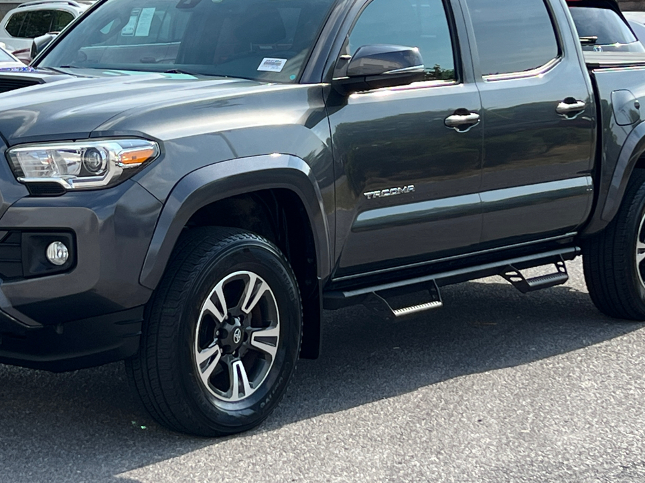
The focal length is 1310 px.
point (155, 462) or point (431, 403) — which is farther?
point (431, 403)

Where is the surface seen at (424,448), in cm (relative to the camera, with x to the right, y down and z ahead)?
(40, 81, 520)

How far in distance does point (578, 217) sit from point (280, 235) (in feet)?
6.71

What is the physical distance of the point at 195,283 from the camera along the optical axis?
4.97 meters

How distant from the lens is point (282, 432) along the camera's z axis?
5389mm

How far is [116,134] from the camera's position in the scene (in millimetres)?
4815

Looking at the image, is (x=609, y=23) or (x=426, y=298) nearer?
(x=426, y=298)

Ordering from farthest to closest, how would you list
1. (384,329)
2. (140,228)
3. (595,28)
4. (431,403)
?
(595,28) > (384,329) > (431,403) > (140,228)

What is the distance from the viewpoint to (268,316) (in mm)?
5375

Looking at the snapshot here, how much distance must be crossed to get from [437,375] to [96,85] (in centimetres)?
219

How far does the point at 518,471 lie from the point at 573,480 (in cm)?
20

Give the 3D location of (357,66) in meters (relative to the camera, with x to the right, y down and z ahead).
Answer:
(0.15, -0.75, 5.55)

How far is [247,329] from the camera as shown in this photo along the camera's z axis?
5.30 meters

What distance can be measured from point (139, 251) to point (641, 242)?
3.68 m

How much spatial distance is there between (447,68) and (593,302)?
2.07m

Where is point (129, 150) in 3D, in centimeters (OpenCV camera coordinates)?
(-72, -34, 482)

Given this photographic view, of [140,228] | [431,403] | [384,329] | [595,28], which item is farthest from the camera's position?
[595,28]

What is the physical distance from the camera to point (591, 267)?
24.3 feet

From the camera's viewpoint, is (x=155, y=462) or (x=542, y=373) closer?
(x=155, y=462)

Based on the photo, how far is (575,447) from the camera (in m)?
5.25

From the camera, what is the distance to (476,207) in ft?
20.7

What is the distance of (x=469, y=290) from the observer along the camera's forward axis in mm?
8489

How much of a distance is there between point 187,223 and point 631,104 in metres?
3.14
